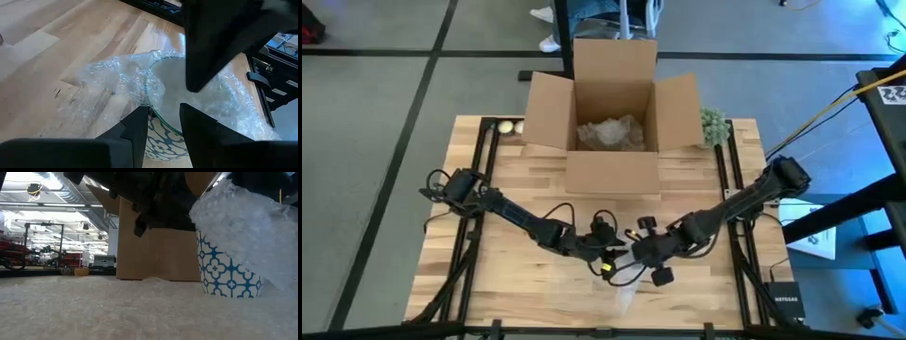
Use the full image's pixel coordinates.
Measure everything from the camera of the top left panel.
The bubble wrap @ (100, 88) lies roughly 142 mm from the fingertips.
